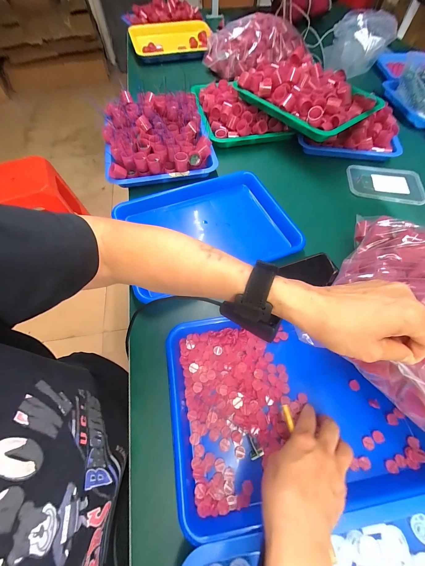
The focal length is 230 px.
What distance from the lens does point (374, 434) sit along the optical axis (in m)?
0.312

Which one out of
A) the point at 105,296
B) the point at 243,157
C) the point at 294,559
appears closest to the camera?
the point at 294,559

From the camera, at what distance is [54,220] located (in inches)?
8.49

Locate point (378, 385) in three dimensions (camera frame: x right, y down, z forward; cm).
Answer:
(19.4, 12.0, 27.3)

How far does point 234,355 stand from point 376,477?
0.226 meters

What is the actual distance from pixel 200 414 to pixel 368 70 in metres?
1.278

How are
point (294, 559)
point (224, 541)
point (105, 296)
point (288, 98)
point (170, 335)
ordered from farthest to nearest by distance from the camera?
point (105, 296) > point (288, 98) > point (170, 335) > point (224, 541) > point (294, 559)

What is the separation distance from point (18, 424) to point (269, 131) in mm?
725

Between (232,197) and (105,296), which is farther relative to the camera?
(105,296)

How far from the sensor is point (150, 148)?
54.3 centimetres

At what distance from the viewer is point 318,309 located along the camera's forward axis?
0.198m

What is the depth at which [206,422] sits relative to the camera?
31.5cm

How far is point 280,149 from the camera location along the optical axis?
63.4 centimetres

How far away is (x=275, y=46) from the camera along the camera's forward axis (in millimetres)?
727

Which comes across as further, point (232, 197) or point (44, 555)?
point (232, 197)

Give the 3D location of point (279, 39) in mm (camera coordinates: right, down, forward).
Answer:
(209, -754, 723)

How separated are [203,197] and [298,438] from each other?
0.481 meters

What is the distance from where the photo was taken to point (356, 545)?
257 millimetres

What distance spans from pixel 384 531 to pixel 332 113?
0.733 m

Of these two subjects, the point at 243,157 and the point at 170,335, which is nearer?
the point at 170,335

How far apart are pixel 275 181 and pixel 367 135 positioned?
238 mm

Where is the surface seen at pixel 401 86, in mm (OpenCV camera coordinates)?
(592, -616, 734)

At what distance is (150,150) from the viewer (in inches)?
21.39
